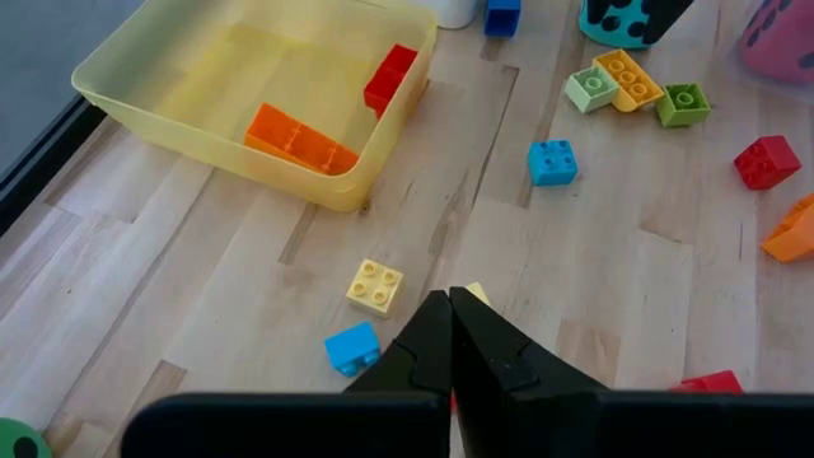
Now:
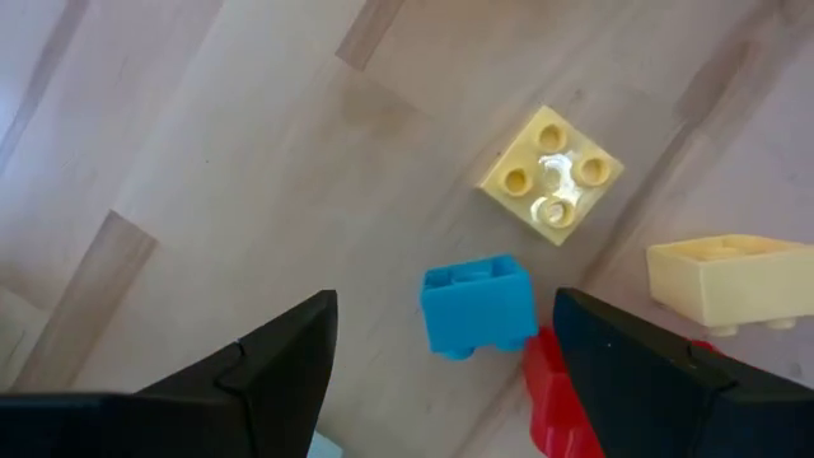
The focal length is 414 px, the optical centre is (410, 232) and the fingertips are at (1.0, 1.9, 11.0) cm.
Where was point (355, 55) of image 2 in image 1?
[287, 259]
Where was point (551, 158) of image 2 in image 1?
[371, 277]
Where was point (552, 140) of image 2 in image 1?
[370, 269]
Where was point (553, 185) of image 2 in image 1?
[374, 287]
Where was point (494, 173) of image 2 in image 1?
[350, 288]
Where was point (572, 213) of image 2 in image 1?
[385, 296]
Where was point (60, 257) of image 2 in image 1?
[127, 394]
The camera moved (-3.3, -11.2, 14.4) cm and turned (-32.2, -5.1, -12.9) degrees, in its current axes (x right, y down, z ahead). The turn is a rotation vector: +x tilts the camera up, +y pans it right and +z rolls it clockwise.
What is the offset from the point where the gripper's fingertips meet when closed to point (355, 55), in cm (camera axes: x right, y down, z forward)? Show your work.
Same point in image 1: (287, 259)
Lens distortion: small
With the camera's turn undone = (287, 259) rotated by (32.2, 5.1, 12.9) degrees = (337, -18)
Disparity in y = -18 - 55 = -73 px
Pixels from centre = -18 - 232 = -250 px
Depth = (focal length * move down - pixels from centre * move ahead) / disparity = (414 * (-11.2) - (-250) * 14.4) / (-73) = (-4636.8 - (-3600)) / (-73) = -1036.8 / (-73) = 14.2 cm
Right of the camera = (x - centre x) * depth / focal length = (355 - 410) * 14.2 / 414 = -1.9 cm
Down from the camera = (y - centre y) * depth / focal length = (55 - 232) * 14.2 / 414 = -6.1 cm
From the fingertips = (right, down, depth) - fingertips = (-1.9, -6.1, 14.2) - (1.0, 1.9, 11.0) = (-2.9, -8.0, 3.2) cm
Between the fingers? no
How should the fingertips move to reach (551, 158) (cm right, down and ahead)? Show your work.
Same point in image 1: (371, 277)
Lens distortion: small
With the camera's turn undone = (371, 277) rotated by (32.2, 5.1, 12.9) degrees = (425, 26)
Disparity in y = 26 - 158 = -132 px
Pixels from centre = 26 - 232 = -206 px
Depth = (focal length * move down - pixels from centre * move ahead) / disparity = (414 * (-11.2) - (-206) * 14.4) / (-132) = (-4636.8 - (-2966.4)) / (-132) = -1670.4 / (-132) = 12.7 cm
Right of the camera = (x - centre x) * depth / focal length = (551 - 410) * 12.7 / 414 = 4.3 cm
Down from the camera = (y - centre y) * depth / focal length = (158 - 232) * 12.7 / 414 = -2.3 cm
From the fingertips = (right, down, depth) - fingertips = (4.3, -2.3, 12.7) - (1.0, 1.9, 11.0) = (3.3, -4.2, 1.7) cm
Between the fingers? no
